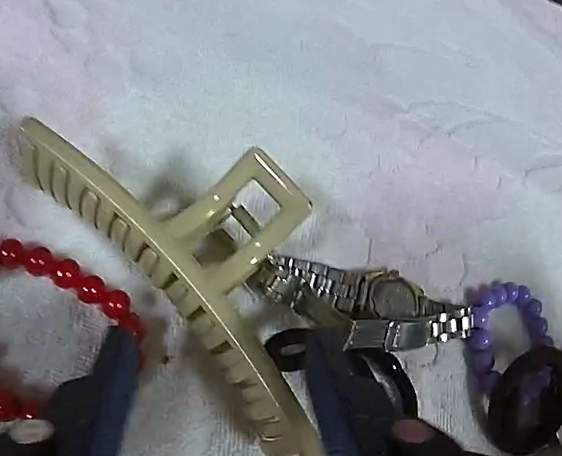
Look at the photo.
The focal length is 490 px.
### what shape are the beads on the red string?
the red beads are round, like little balls.

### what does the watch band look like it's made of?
it looks like it's made of silvery metal links.

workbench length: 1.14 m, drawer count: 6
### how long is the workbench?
the workbench is 1.14 m long.

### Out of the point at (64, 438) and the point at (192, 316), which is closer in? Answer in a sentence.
The point at (64, 438) is nearer.

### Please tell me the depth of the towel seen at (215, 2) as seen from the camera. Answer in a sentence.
It's about 22.6cm away.

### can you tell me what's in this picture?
a gripper is reaching over a pale cloth with a beige claw hair clip, a metal wristwatch, red and purple beaded bracelets and some dark ring-shaped items on it.

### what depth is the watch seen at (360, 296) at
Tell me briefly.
Somewhere near 17.8cm.

